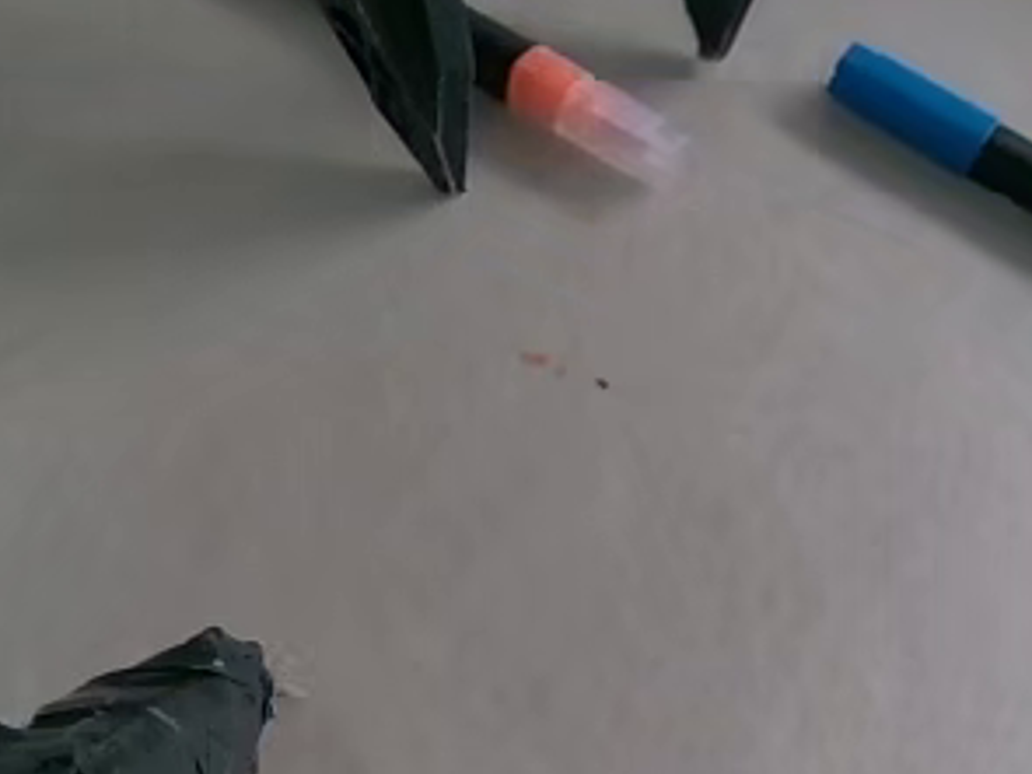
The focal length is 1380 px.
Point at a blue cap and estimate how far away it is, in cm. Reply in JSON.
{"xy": [869, 85], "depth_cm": 25.2}
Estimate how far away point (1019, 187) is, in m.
0.249
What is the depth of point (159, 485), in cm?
19.8
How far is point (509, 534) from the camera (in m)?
0.203
